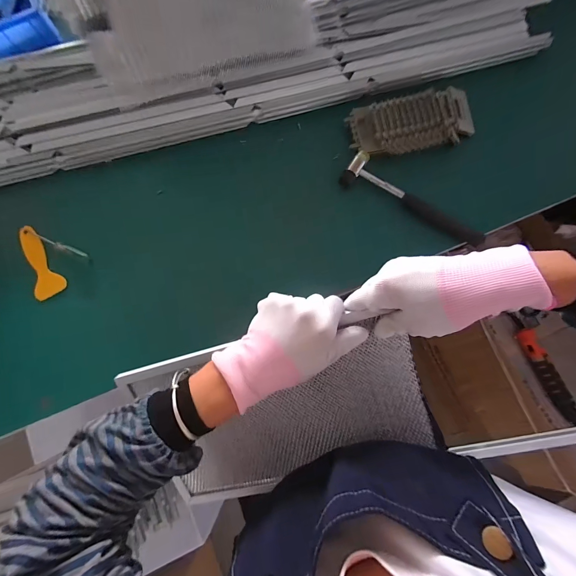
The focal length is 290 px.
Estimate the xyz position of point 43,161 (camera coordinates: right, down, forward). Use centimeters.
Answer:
(-40.9, -21.2, 48.0)

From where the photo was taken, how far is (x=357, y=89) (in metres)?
0.50

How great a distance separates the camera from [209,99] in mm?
481

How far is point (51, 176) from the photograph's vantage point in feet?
1.62

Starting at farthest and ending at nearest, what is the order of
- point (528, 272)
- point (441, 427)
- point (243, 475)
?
point (441, 427), point (243, 475), point (528, 272)

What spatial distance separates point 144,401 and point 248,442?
20.0 cm

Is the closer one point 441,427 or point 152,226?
point 152,226

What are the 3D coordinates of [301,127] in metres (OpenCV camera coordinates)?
(0.023, -0.280, 0.501)

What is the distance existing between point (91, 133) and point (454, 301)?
579 mm

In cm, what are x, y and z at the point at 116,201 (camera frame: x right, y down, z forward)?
(-32.0, -16.1, 53.4)

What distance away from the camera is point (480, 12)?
523 mm

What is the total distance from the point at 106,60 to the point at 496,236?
2.841ft

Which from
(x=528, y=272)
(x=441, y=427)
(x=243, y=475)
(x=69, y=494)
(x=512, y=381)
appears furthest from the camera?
(x=441, y=427)

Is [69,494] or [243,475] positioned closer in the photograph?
[69,494]

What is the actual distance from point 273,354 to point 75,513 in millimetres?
189

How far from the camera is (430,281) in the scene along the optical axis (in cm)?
22.4

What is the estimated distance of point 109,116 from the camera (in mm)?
458

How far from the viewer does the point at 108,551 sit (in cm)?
21.4

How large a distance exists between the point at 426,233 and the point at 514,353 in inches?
17.97

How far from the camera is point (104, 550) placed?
8.28 inches

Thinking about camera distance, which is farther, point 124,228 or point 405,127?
point 124,228

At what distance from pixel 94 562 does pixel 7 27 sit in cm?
77.9

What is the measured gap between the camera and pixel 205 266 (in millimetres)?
616
